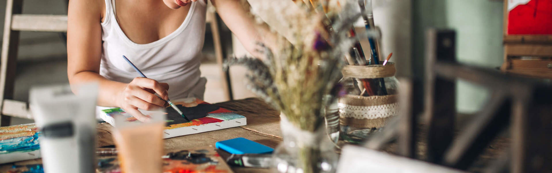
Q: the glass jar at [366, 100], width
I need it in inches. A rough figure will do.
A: 4
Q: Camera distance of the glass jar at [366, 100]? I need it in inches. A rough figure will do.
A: 40
